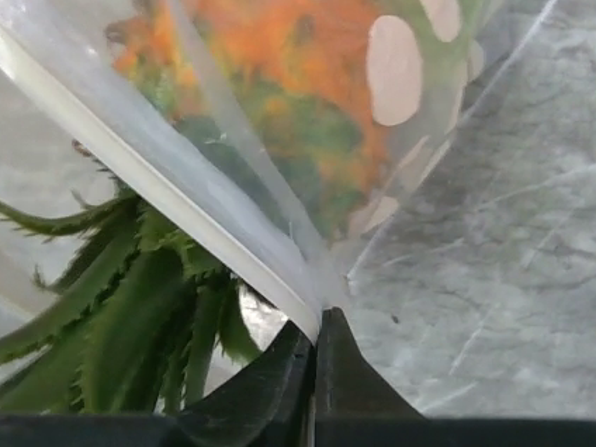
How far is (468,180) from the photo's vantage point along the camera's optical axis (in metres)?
0.293

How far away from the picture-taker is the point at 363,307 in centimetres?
30.7

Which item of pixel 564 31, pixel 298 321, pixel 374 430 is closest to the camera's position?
pixel 374 430

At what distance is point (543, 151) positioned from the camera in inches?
11.22

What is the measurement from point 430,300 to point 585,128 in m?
0.121

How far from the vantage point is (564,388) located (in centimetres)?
28.7

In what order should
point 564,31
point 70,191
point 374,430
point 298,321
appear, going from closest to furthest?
point 374,430 → point 298,321 → point 564,31 → point 70,191

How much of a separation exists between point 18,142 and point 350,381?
12.57 inches

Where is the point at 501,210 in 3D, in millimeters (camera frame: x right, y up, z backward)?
(109, 7, -290)

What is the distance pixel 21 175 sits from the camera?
0.348 m

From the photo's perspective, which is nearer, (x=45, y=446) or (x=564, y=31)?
(x=45, y=446)

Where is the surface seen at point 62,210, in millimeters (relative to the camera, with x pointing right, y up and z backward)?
(-141, 8, -343)

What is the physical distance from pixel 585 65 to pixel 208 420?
28.2 cm

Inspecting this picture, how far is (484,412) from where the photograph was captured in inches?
11.64

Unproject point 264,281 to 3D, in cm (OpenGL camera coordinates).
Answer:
(-0.8, -1.4, -13.1)

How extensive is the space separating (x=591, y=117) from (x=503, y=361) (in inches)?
5.43

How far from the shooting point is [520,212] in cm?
28.8

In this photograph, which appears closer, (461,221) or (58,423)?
(58,423)

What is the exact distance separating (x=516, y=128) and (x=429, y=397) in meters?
0.154

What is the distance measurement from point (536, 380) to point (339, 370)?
0.236 m

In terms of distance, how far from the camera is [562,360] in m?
0.286

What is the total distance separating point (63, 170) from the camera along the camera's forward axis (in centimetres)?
34.2
